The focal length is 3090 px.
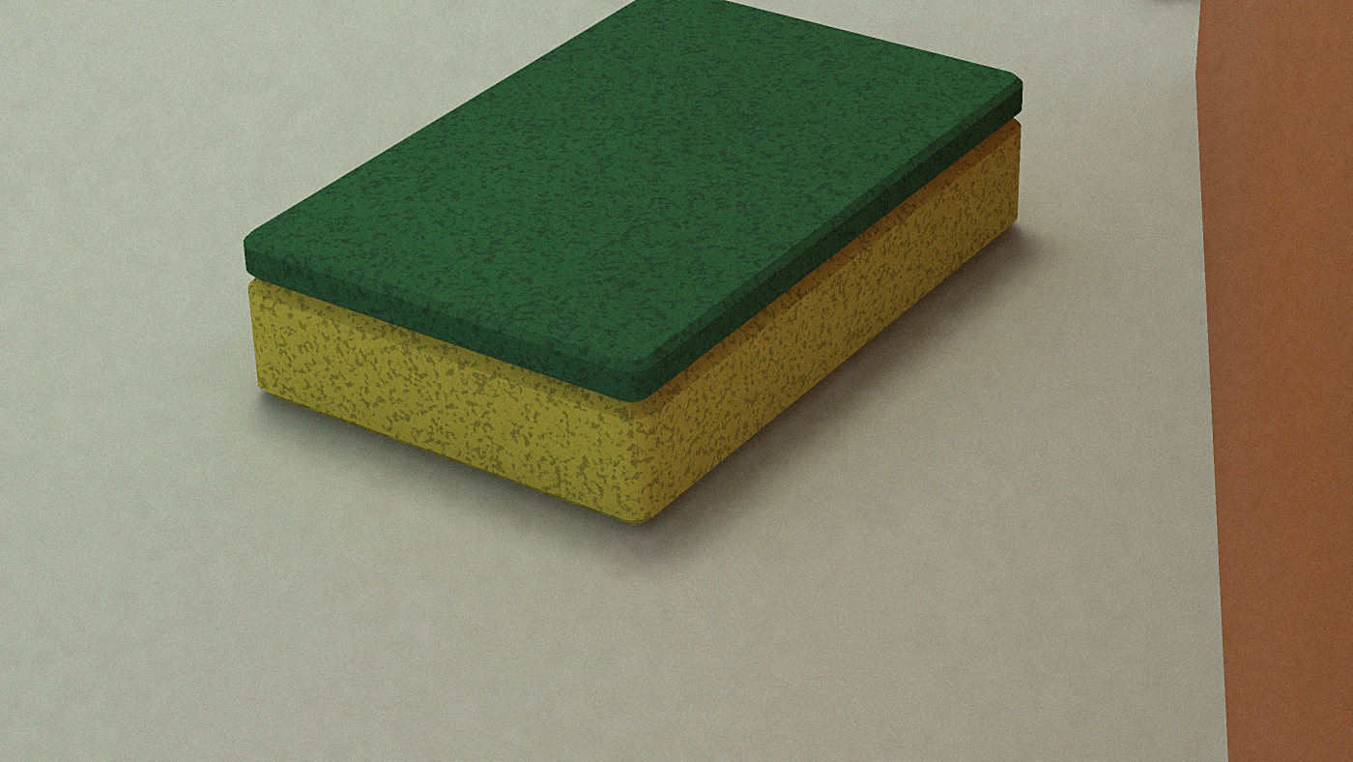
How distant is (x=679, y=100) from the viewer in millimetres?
452

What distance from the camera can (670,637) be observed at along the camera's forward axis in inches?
14.90

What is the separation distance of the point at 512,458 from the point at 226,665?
5.1 centimetres

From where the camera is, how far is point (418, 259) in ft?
1.348

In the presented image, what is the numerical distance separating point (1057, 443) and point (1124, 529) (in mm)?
22

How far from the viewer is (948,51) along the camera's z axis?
0.525m

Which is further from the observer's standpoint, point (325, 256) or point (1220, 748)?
point (325, 256)

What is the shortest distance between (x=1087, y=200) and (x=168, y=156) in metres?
0.147

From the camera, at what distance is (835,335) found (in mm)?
427

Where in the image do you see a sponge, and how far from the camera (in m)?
(635,247), 0.413 m

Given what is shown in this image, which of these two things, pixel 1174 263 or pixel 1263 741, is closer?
pixel 1263 741

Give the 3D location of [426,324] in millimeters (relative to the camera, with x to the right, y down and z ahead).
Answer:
(-33, -7, 403)

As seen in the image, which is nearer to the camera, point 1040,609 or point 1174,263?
point 1040,609

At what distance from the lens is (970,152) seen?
0.450 m

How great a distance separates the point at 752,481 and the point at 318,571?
59 millimetres

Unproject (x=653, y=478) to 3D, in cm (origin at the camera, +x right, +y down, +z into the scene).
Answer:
(-0.3, 1.2, 39.6)

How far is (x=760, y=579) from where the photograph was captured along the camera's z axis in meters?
0.389

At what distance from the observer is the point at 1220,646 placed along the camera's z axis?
1.229 ft
